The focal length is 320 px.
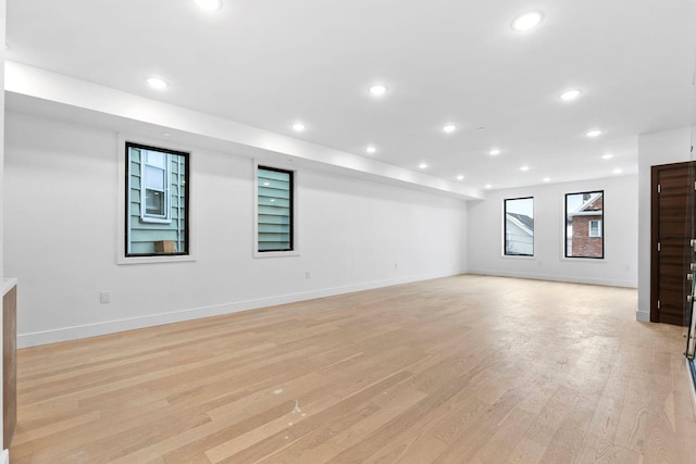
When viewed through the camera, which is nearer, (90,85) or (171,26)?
(171,26)

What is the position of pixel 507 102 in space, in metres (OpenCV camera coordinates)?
(1.78, -1.45, 3.59)

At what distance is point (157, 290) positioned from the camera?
4137mm

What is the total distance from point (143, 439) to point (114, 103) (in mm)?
3204

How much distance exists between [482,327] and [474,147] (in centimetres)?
298

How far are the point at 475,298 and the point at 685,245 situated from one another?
2.89 m

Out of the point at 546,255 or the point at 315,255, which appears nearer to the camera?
the point at 315,255

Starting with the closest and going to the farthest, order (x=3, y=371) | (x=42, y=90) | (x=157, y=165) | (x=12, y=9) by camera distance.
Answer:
(x=3, y=371), (x=12, y=9), (x=42, y=90), (x=157, y=165)

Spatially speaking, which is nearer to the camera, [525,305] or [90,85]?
[90,85]

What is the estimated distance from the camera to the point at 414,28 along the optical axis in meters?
2.34

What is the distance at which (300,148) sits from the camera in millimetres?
5055

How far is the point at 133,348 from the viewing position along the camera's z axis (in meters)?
3.24

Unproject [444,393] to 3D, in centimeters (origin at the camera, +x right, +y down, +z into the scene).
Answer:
(69, 116, 229)

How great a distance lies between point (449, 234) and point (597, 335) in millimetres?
5928

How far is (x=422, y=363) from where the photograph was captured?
2846 mm

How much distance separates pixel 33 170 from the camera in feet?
11.0

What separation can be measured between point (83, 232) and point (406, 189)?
20.9ft

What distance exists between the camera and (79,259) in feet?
11.9

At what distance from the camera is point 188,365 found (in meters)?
2.80

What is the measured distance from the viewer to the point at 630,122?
13.5 feet

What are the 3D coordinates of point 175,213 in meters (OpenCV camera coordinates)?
(-2.39, -0.26, 4.46)

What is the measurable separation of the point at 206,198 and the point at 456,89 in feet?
11.6

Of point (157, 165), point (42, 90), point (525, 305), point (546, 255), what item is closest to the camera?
point (42, 90)
